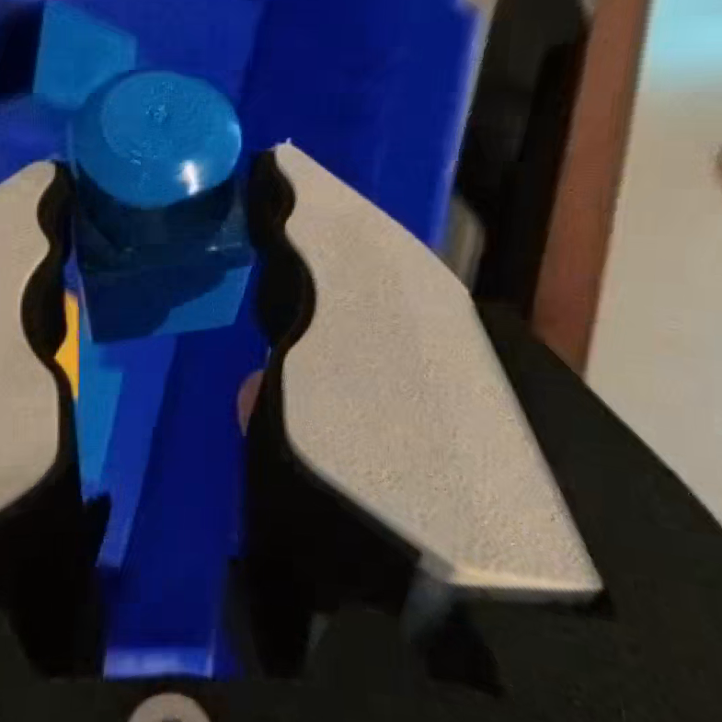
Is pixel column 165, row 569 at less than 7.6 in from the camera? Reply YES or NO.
NO
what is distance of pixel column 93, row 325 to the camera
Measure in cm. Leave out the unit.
13.0
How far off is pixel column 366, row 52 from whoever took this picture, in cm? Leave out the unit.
28.9
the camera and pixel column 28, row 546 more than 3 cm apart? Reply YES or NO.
YES
